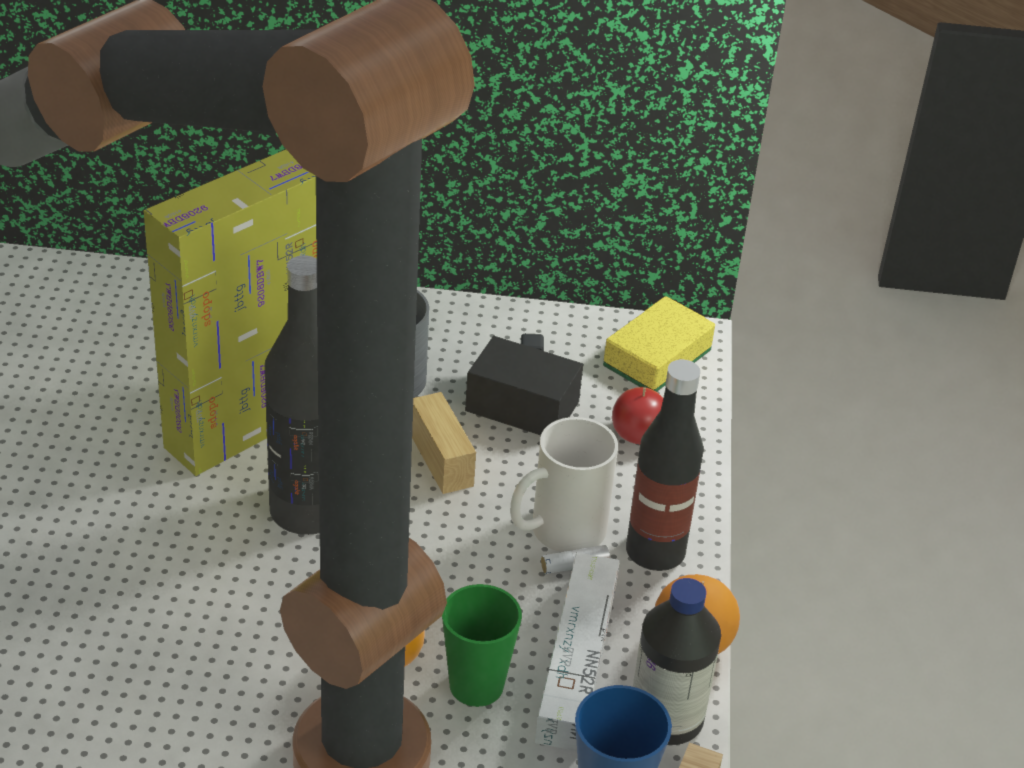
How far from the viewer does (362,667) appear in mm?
1419

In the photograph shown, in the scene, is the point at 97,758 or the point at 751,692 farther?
the point at 751,692

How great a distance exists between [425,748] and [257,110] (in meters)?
0.613

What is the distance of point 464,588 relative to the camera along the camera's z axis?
163.0 centimetres

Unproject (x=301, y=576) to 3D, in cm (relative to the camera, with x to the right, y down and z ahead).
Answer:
(-20.2, 18.4, 176.1)

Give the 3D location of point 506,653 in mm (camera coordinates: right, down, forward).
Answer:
(-5, 236, 1609)

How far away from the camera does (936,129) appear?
10.663 ft

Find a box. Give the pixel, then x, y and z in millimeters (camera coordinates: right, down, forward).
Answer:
[522, 385], at (11, 2, 1910)

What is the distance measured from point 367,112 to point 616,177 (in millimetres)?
1058

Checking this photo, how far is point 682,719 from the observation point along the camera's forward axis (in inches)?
63.41

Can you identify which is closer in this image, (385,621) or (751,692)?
(385,621)

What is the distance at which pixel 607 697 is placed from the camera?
1560mm

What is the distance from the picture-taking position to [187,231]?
1672 millimetres

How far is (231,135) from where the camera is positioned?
84.58 inches

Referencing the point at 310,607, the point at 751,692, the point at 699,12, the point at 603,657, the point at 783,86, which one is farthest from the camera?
the point at 783,86

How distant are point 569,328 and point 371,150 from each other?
3.195 feet

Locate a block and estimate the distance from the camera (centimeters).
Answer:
[443,443], 184.6 centimeters

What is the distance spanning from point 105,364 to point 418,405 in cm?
35.7

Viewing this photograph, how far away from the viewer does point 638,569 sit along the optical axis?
179.5 cm
